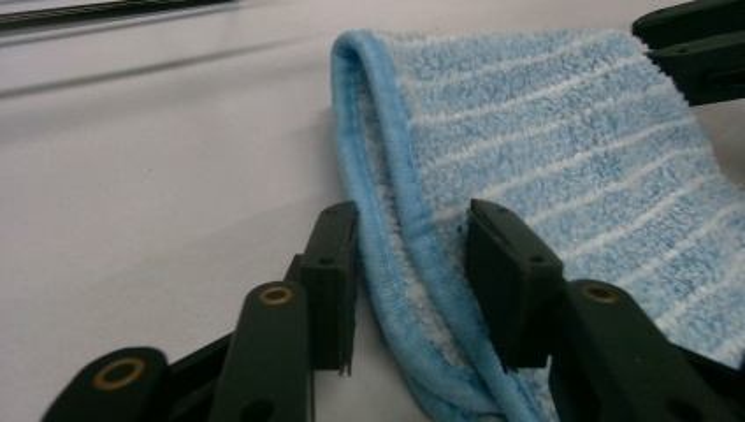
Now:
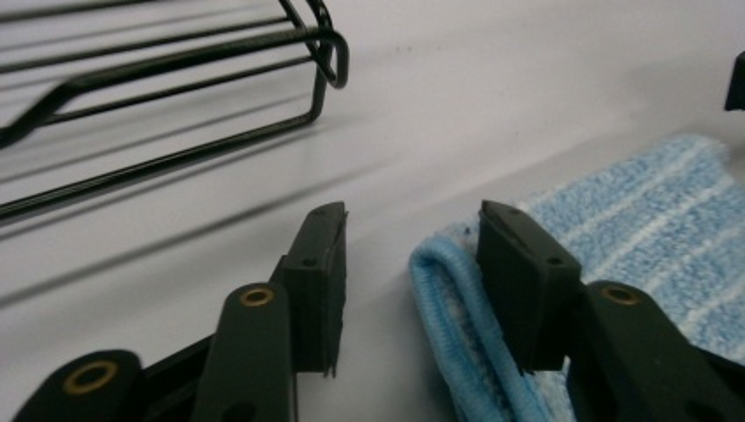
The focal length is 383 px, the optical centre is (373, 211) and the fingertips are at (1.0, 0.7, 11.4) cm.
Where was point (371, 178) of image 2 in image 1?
[291, 48]
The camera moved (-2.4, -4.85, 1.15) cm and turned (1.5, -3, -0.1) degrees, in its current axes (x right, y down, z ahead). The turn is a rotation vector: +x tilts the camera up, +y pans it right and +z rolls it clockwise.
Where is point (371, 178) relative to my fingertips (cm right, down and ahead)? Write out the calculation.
Match in image 1: (291, 48)
Lens distortion: small
Corrected for the turn = (291, 48) rotated by (-1.5, 3, 0.1) degrees = (313, 61)
Parallax in y = 61 - 178 = -117 px
Pixels from centre = 61 - 211 = -150 px
Depth = (focal length × move down - pixels from centre × move ahead) / parallax = (383 × (-4.85) - (-150) × 1.15) / (-117) = (-1857.55 - (-172.5)) / (-117) = -1685.05 / (-117) = 14.4 cm
Right of the camera = (x - centre x) × depth / focal length = (371 - 373) × 14.4 / 383 = -0.1 cm
Down from the camera = (y - centre y) × depth / focal length = (178 - 211) × 14.4 / 383 = -1.2 cm
From the fingertips = (right, down, depth) - fingertips = (-0.1, -1.2, 14.4) - (1.0, 0.7, 11.4) = (-1.1, -1.9, 3.0) cm
Between the fingers? no
